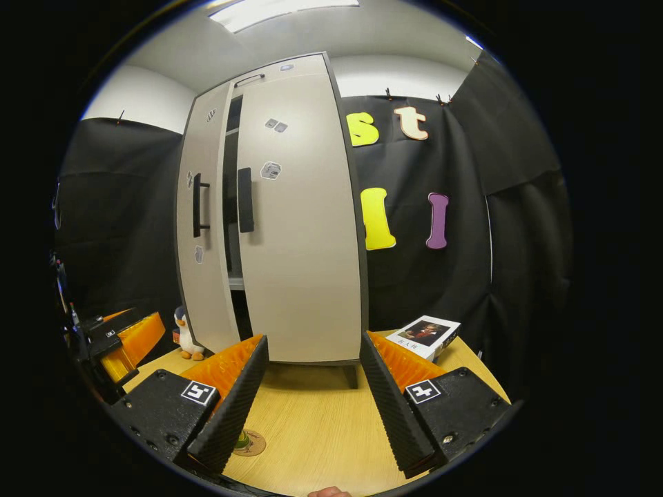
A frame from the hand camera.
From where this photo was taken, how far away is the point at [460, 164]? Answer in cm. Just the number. 81.9
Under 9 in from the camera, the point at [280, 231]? Nope.
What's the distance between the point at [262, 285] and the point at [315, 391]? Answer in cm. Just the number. 35.8
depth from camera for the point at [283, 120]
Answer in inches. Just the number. 13.7
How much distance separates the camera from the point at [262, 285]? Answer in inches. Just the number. 14.4
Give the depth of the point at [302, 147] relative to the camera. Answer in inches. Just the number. 13.9
